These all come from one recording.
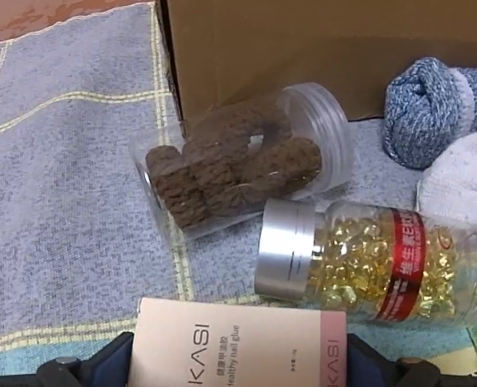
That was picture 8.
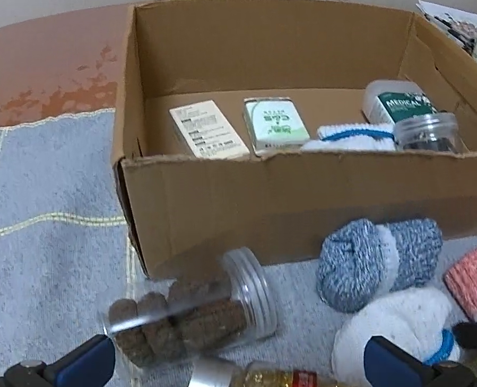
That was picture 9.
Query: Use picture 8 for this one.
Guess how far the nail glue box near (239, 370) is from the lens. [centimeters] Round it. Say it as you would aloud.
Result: twelve centimetres
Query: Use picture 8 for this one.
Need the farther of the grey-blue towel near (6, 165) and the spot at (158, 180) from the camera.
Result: the grey-blue towel near (6, 165)
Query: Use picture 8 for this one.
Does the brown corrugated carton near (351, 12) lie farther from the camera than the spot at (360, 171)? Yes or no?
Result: no
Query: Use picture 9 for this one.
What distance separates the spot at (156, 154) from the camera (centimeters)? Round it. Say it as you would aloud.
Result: thirty-three centimetres
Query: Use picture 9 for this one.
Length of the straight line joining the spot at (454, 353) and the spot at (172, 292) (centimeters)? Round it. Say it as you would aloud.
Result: eighteen centimetres
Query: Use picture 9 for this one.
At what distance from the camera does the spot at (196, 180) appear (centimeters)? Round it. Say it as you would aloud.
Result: nineteen centimetres
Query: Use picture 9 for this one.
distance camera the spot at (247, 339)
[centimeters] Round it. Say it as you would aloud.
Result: twenty-one centimetres
